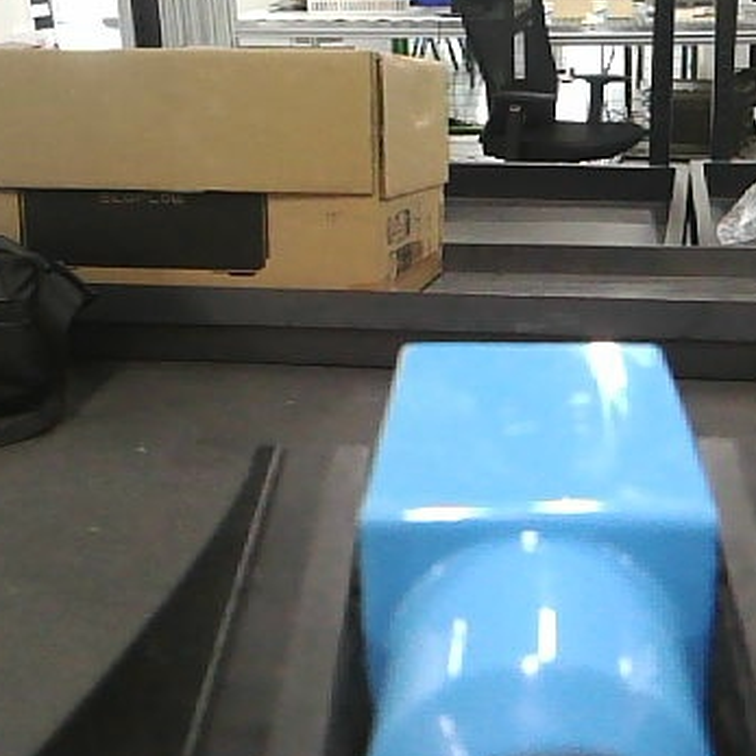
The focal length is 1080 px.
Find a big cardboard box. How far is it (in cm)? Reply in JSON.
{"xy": [157, 166], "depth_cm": 98.7}
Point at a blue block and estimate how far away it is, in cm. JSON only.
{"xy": [539, 530], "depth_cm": 8.2}
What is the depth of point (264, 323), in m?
0.99
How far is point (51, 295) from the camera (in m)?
0.89
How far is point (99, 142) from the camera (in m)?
0.99
